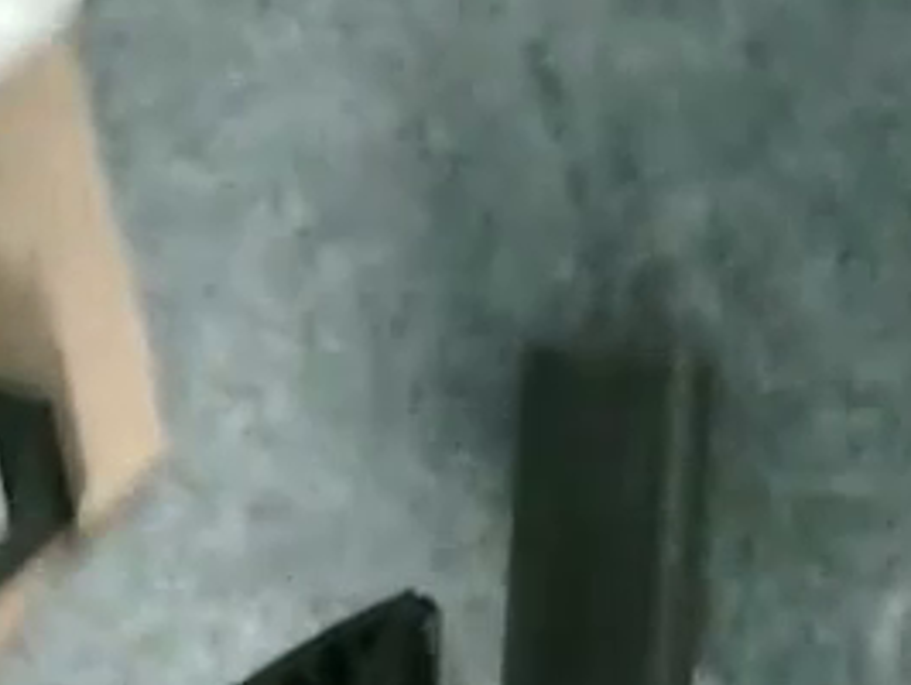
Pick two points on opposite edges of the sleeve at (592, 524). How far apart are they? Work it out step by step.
True size ≈ 1.8 cm
Edges: (513, 521), (708, 530)
Apparent size = √((708 − 513)² + (530 − 521)²) = 195 px
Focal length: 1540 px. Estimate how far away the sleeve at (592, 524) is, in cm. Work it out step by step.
Depth = focal length × true size / apparent size = 1540 × 1.8 / 195 = 14.2 cm
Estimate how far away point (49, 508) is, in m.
0.14
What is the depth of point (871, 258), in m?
0.15
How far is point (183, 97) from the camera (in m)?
0.14
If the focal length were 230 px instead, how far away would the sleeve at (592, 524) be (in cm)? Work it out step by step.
Depth = focal length × true size / apparent size = 230 × 1.8 / 195 = 2.1 cm
